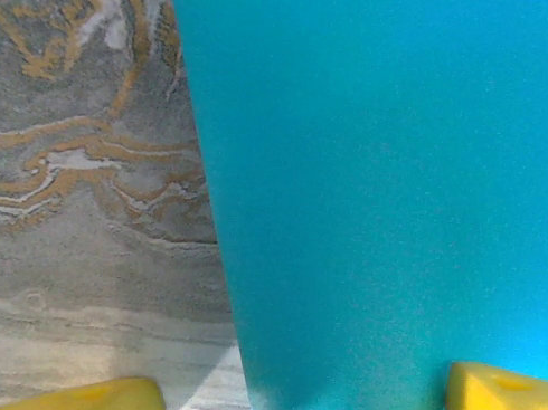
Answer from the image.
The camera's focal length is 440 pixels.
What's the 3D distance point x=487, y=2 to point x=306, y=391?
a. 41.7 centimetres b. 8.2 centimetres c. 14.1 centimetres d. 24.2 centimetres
b. 8.2 centimetres
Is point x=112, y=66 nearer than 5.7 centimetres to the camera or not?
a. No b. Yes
a. No
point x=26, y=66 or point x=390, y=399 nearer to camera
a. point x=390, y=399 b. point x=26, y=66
b. point x=26, y=66
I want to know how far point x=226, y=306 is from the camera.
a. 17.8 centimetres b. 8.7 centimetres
b. 8.7 centimetres
